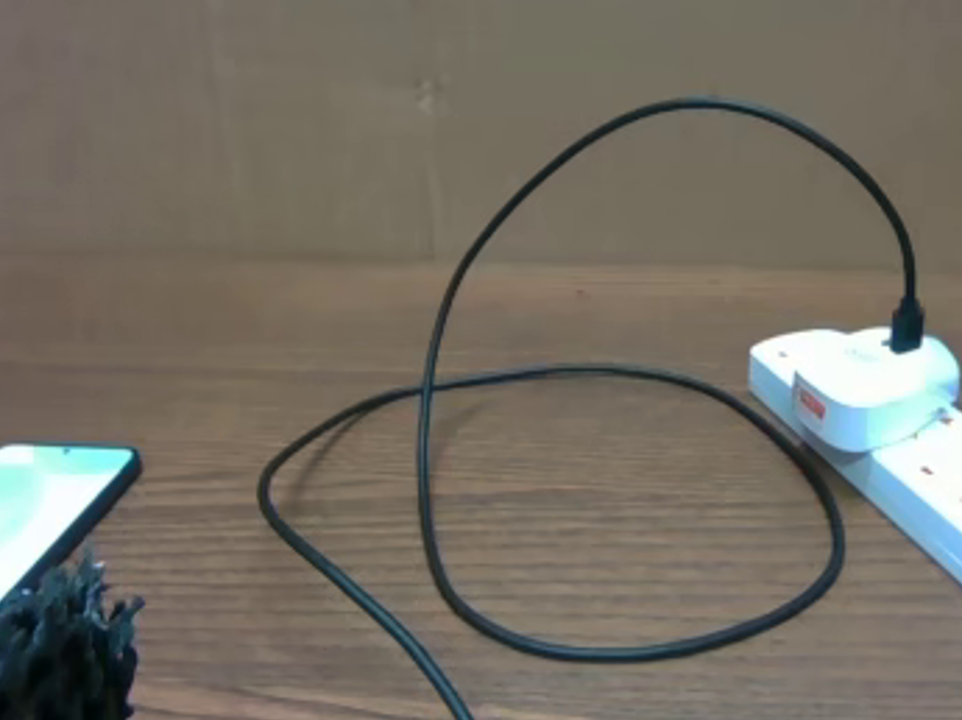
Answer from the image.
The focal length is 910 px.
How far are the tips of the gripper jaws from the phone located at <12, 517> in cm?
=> 38.5
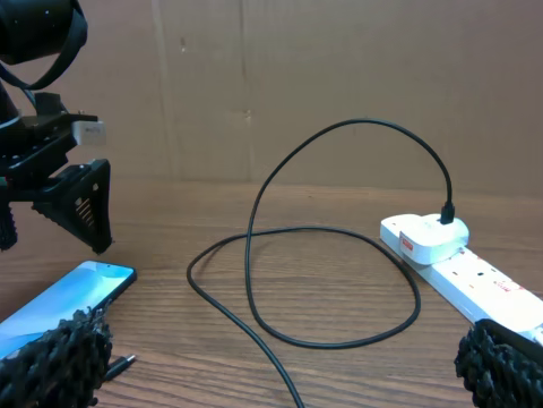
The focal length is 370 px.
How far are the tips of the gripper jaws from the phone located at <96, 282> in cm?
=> 36.7
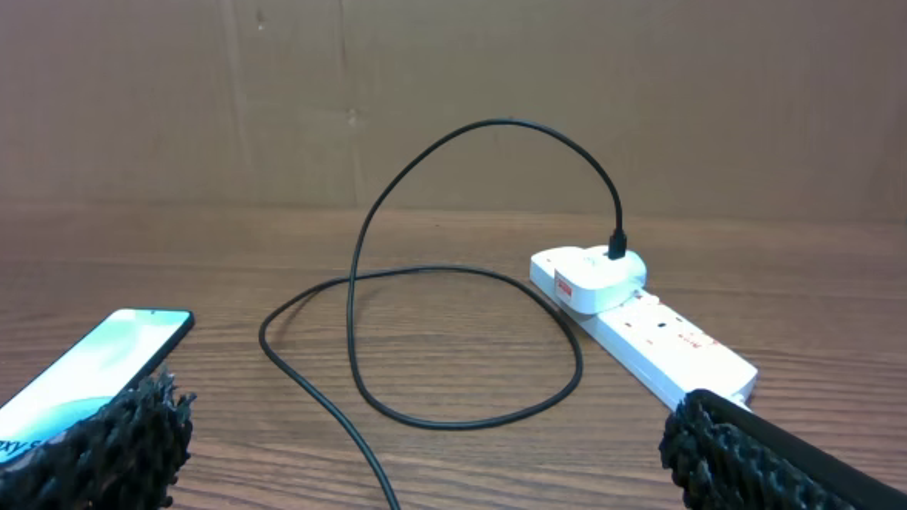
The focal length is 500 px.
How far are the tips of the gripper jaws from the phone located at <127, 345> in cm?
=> 38.8
